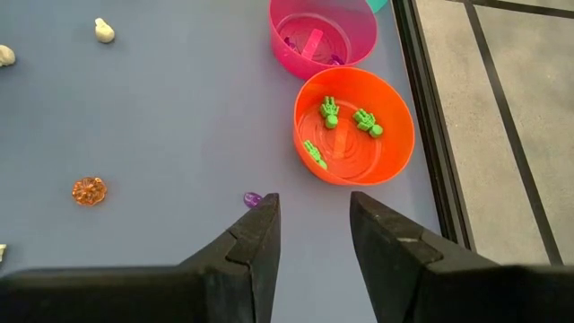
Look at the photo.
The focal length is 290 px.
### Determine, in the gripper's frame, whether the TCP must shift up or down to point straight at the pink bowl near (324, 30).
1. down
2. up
2

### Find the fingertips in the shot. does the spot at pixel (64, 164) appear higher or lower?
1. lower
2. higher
2

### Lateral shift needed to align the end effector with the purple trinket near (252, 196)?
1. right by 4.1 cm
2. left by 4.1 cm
2

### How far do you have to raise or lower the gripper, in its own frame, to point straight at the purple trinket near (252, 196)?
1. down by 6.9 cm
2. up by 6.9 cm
1

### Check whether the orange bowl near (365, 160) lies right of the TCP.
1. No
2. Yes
2

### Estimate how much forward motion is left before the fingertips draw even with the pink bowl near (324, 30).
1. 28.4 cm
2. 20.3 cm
1

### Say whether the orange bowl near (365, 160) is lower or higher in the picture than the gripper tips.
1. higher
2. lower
1

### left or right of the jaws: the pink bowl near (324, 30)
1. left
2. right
2

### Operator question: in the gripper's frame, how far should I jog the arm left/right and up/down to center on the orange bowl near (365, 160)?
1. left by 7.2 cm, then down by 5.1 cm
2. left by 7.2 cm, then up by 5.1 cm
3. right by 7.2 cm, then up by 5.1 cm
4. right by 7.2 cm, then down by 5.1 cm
4

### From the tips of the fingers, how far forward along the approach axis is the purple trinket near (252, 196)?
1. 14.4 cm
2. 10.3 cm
1

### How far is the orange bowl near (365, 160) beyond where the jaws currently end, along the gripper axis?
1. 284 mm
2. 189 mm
2

